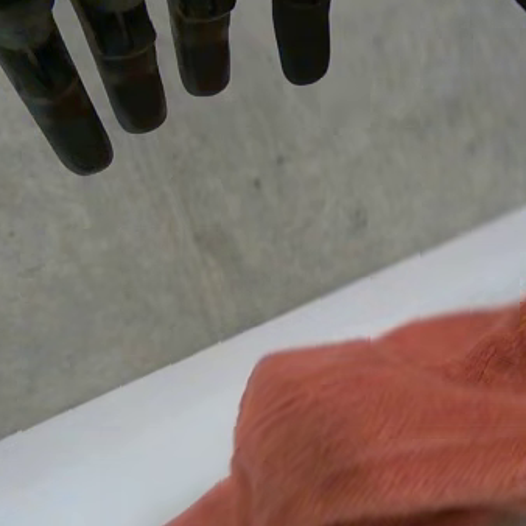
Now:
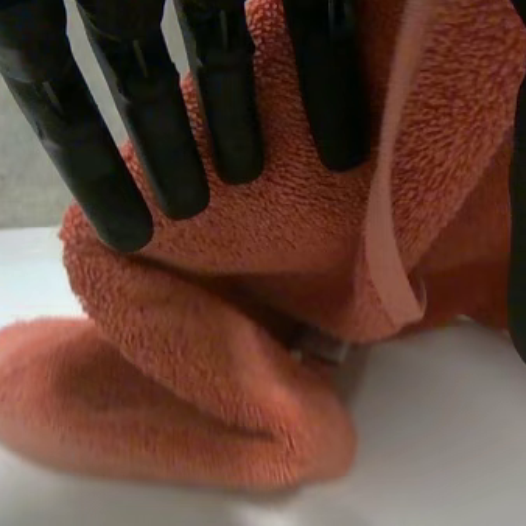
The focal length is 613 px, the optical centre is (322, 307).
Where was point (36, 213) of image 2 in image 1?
[106, 379]
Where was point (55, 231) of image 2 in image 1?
[129, 389]
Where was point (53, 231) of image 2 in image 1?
[128, 390]
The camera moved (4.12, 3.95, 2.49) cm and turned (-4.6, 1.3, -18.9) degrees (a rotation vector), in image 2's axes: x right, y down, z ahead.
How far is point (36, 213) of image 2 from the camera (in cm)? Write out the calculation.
Same point in image 1: (106, 379)
Lens distortion: small
Without the rotation = (106, 379) rotated by (4.6, -1.3, 18.9) degrees = (87, 254)
Parallax in x = 87 − 36 = 51 px
Pixels from centre = 87 − 322 = -235 px
Depth = (focal length × move right − pixels from centre × move ahead) / parallax = (613 × 4.12 − (-235) × 2.49) / 51 = (2525.56 − (-585.15)) / 51 = 3110.71 / 51 = 61.0 cm
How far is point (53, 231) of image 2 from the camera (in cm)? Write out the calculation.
Same point in image 1: (128, 390)
Lens distortion: small
Without the rotation = (128, 390) rotated by (4.6, -1.3, 18.9) degrees = (105, 272)
Parallax in x = 105 − 53 = 52 px
Pixels from centre = 105 − 322 = -217 px
Depth = (focal length × move right − pixels from centre × move ahead) / parallax = (613 × 4.12 − (-217) × 2.49) / 52 = (2525.56 − (-540.33)) / 52 = 3065.89 / 52 = 59.0 cm
